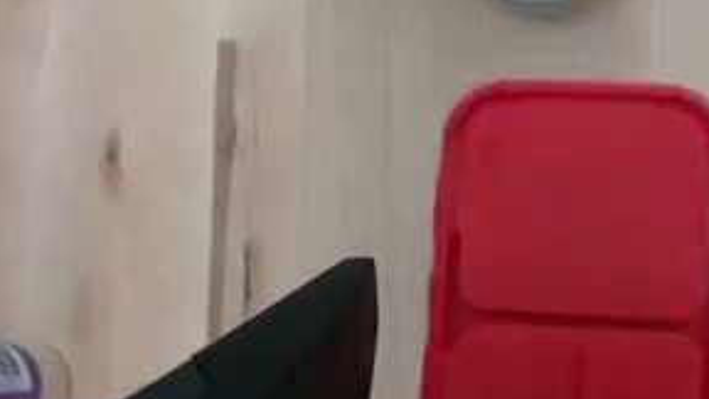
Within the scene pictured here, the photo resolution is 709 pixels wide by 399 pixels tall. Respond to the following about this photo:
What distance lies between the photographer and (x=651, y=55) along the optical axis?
206 millimetres

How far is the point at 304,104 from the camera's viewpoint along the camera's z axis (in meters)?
0.387

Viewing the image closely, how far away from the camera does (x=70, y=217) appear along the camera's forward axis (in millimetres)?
405

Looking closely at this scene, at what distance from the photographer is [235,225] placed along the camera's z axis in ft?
1.261

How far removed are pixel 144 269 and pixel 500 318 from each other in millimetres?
297

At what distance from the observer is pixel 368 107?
222mm

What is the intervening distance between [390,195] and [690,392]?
0.117m

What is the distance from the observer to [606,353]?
0.113 m

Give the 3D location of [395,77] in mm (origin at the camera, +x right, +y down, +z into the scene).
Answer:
(12, -34, 222)

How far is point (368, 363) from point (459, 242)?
29mm

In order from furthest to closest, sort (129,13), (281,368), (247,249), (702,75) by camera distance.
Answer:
(129,13)
(247,249)
(702,75)
(281,368)

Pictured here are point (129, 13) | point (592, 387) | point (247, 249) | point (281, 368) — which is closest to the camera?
point (281, 368)

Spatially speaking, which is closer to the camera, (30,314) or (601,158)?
(601,158)

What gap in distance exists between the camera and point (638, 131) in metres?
0.118

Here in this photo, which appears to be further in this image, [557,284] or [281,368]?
[557,284]

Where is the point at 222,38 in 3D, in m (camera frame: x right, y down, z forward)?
(-0.063, -0.079, 0.405)

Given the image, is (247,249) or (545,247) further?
(247,249)

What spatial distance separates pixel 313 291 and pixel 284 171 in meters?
0.290

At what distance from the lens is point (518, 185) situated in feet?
0.398

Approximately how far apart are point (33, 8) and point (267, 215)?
0.553ft

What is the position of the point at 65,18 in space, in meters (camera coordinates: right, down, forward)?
(-0.143, -0.092, 0.428)

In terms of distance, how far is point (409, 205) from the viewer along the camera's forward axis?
0.214m

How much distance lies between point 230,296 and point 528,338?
27.5 cm
